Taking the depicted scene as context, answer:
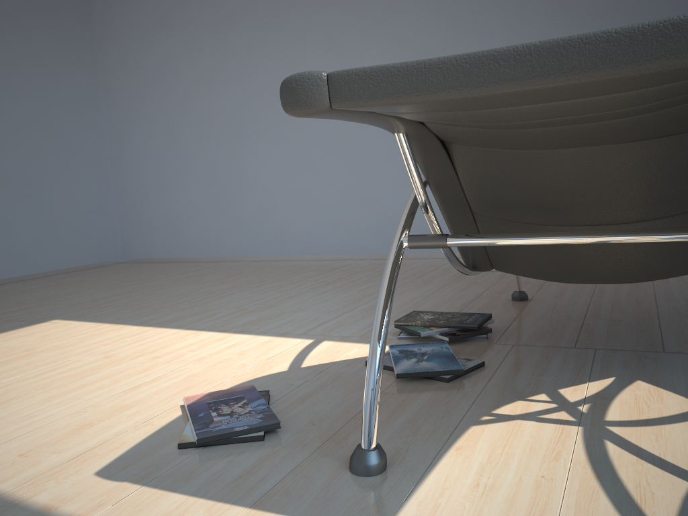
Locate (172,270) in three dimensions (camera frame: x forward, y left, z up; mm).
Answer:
(4904, 1413, -102)

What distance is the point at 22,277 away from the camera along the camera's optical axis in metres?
4.93

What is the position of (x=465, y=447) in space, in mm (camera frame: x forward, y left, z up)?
(1227, -251, -391)

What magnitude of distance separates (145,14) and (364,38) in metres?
2.19

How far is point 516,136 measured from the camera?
107 centimetres

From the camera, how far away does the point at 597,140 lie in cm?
107

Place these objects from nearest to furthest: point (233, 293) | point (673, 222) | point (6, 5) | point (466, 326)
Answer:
point (673, 222) < point (466, 326) < point (233, 293) < point (6, 5)

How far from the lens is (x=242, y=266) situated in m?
4.84

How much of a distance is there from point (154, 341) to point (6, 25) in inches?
152

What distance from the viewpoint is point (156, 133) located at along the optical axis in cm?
547

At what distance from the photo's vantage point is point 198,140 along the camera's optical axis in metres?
5.27

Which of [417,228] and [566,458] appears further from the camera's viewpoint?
[417,228]

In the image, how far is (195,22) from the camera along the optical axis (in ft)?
16.8

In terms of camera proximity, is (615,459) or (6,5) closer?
(615,459)

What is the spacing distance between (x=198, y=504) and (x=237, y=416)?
35 centimetres

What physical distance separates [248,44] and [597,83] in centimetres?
470

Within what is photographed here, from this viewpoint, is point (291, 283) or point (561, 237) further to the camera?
point (291, 283)

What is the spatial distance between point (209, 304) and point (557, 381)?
2016 mm

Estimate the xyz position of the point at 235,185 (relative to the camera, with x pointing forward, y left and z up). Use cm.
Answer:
(516, 94, 63)

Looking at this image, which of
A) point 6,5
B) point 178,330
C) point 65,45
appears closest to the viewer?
point 178,330

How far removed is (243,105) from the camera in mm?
5020

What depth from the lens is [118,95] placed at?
561cm

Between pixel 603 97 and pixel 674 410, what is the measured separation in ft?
3.04
